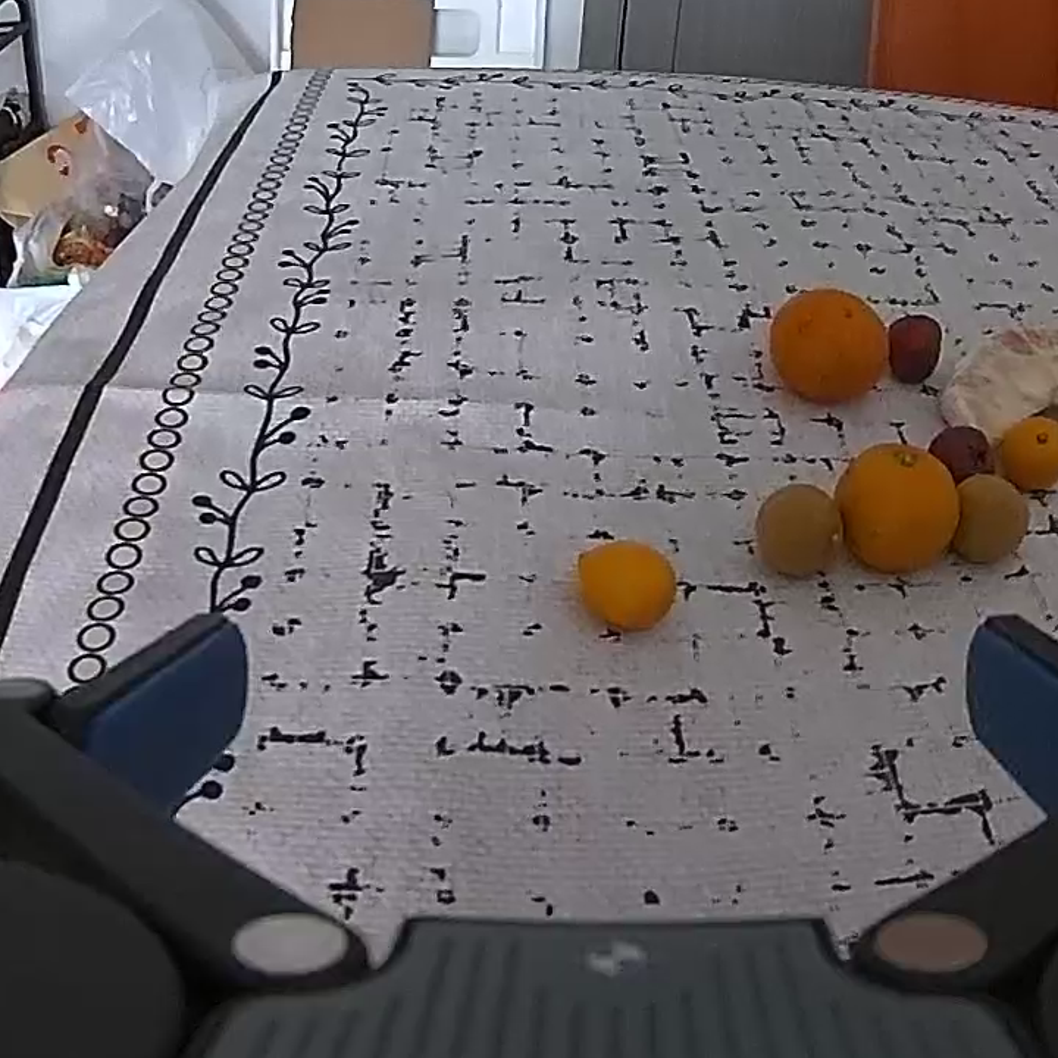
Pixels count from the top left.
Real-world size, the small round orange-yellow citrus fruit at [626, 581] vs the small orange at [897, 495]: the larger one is the small orange.
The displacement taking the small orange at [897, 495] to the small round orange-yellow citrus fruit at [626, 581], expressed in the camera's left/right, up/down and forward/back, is 7.9 cm left, 1.9 cm down and 2.3 cm back.
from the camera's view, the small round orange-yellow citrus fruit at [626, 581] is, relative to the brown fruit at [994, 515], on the left.
